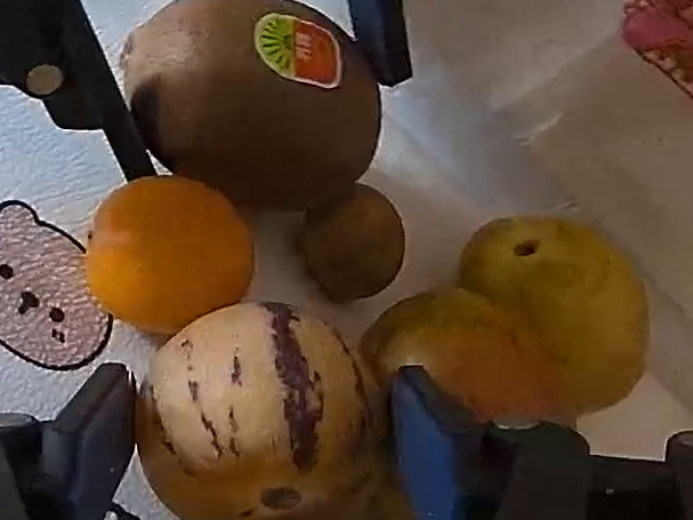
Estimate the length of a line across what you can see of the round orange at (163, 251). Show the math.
Actual size ≈ 3.5 cm
Edge pixels: (89, 289), (238, 214)
Size in the image = √((238 - 89)² + (289 - 214)²) = 167 px
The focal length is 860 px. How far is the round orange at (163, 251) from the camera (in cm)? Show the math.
Distance from the camera = focal length × actual size / size in the image = 860 × 3.5 / 167 = 18.0 cm
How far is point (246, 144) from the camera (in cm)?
18.4
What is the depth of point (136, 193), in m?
0.177
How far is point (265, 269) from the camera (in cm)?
21.5
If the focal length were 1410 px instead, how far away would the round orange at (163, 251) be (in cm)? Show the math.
Distance from the camera = focal length × actual size / size in the image = 1410 × 3.5 / 167 = 29.6 cm
